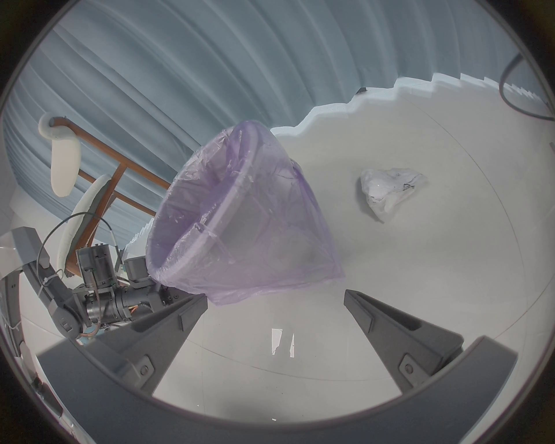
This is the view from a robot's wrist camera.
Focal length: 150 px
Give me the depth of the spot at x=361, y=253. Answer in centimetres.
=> approximately 25.3 centimetres
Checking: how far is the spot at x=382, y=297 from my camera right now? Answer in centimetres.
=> approximately 20.0 centimetres
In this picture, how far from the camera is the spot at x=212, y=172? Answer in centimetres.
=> approximately 25.0 centimetres
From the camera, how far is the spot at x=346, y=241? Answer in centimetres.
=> approximately 27.9 centimetres
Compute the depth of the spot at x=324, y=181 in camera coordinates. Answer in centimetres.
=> approximately 36.7 centimetres
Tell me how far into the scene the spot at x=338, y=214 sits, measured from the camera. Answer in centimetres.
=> approximately 31.1 centimetres
